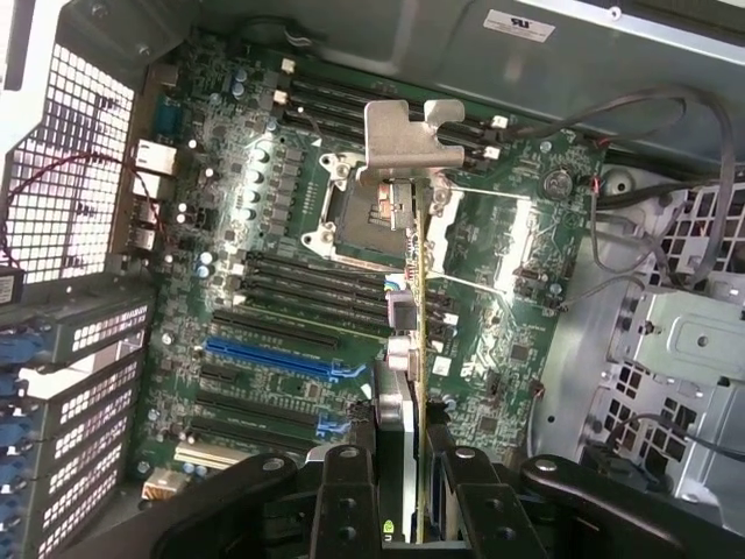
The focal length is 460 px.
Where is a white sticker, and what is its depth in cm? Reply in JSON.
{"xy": [501, 22], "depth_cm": 20.8}
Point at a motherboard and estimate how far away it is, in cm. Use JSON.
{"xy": [277, 261], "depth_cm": 32.0}
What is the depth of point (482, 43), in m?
0.233
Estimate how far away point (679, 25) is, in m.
0.172
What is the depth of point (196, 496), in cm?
8.8
